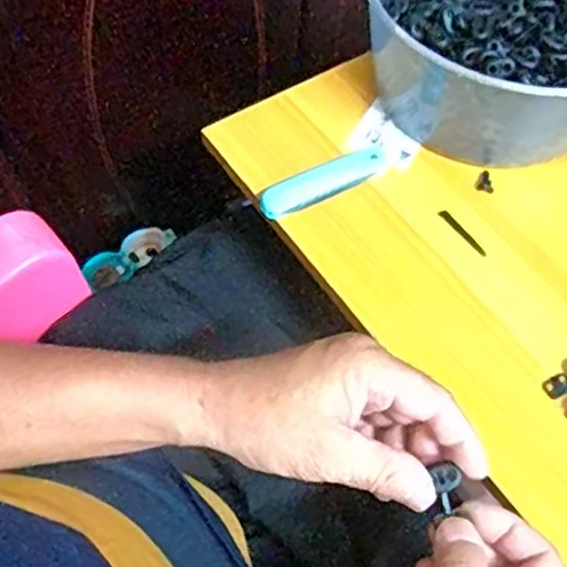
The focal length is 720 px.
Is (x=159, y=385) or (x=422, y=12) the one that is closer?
(x=159, y=385)

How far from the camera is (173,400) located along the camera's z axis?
13.53 inches

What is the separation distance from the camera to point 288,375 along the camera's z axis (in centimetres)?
34.0

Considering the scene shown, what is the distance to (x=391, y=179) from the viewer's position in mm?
513

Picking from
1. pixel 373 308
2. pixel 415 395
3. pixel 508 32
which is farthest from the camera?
pixel 508 32

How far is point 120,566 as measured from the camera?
1.036 feet

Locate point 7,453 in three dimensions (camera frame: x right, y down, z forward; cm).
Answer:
(-13.7, 8.4, 35.5)

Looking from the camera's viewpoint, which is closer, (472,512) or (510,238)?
(472,512)

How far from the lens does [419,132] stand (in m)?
0.54

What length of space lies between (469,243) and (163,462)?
251 mm

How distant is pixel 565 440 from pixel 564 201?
18.1 cm

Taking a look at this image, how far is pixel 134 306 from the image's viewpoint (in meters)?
0.52

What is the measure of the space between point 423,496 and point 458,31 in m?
0.35

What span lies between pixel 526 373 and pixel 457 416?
120 millimetres

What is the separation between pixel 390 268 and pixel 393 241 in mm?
21

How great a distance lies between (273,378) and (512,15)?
0.38 metres

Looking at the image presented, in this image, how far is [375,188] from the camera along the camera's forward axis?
0.51m

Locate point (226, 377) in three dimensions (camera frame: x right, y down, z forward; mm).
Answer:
(-28, 46, 350)

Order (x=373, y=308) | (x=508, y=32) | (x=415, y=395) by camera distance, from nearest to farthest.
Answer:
(x=415, y=395)
(x=373, y=308)
(x=508, y=32)

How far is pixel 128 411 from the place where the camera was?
346 millimetres

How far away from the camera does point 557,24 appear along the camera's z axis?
0.56 m

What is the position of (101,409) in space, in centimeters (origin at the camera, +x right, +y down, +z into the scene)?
(-8.8, 6.1, 34.5)

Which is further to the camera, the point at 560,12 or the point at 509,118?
the point at 560,12
